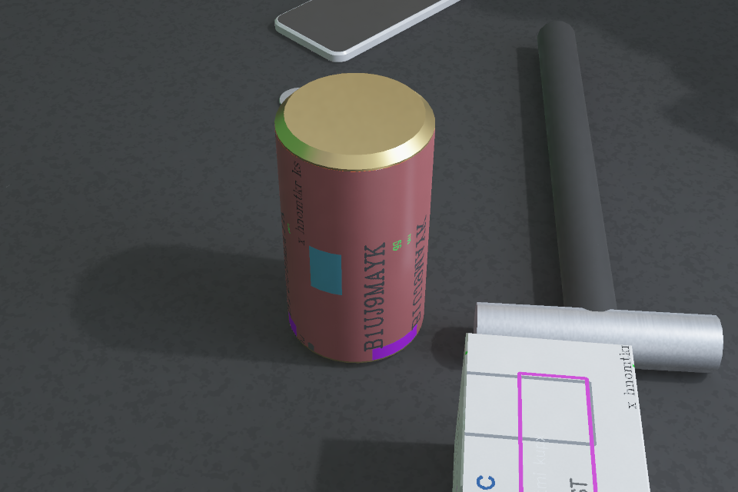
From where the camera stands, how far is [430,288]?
1.654ft

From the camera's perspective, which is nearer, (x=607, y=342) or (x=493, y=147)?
(x=607, y=342)

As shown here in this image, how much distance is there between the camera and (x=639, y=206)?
55.2 cm

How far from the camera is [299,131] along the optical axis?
396 mm

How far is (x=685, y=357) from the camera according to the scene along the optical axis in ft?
1.47

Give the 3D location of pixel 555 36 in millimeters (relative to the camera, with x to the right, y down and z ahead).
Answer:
(119, -134, 636)

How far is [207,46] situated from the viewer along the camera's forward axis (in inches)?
26.50

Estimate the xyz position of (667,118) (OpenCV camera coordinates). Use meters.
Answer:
(0.184, -0.078, 0.614)

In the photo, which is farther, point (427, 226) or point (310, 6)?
point (310, 6)

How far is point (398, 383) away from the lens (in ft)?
1.50

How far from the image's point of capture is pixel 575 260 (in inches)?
19.11

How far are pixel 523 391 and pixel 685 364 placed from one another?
123mm

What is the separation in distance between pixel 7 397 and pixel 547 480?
25.3 centimetres

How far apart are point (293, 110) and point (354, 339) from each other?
0.361 feet

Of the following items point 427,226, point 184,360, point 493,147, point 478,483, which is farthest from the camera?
point 493,147

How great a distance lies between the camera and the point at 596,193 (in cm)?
52.6

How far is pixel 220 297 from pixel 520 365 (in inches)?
7.21
